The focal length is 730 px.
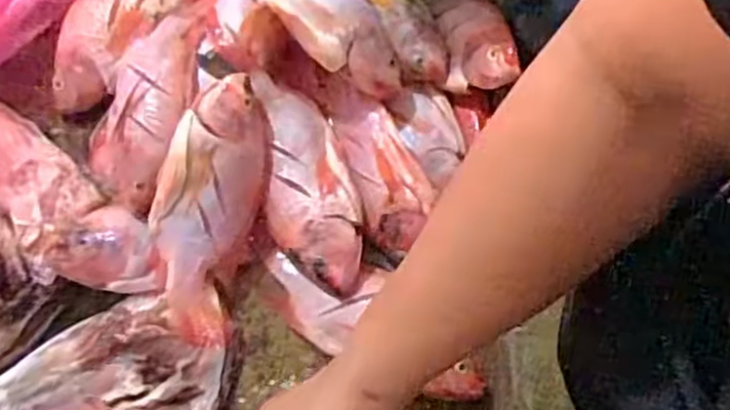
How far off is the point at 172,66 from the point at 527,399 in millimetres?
378

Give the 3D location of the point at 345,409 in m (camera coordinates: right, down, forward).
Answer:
(-0.010, 0.104, 0.375)

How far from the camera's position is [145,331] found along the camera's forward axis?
1.818 ft

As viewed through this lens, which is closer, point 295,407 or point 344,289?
point 295,407

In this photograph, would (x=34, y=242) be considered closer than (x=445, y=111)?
Yes

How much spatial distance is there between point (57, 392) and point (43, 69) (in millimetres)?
286

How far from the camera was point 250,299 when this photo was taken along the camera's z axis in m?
0.61

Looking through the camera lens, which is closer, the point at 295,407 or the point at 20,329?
the point at 295,407

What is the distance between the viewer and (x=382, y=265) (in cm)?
59.7

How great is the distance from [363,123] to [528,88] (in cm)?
31.0

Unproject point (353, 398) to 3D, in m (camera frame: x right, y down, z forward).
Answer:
(-0.006, 0.098, 0.373)

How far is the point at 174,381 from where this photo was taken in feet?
1.81

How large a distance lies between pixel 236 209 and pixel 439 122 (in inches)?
7.17

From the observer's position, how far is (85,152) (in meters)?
0.63

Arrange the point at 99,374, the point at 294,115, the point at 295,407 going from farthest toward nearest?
the point at 294,115, the point at 99,374, the point at 295,407

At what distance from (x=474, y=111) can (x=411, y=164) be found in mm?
91

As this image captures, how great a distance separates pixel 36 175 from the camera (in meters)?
0.58

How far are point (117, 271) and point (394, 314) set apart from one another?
0.924ft

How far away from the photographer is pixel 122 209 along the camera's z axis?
577mm

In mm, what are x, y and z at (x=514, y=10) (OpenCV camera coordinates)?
(132, -171, 646)

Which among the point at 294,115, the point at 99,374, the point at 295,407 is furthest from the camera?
the point at 294,115

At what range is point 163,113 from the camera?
0.57m

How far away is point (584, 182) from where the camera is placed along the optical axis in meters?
0.30
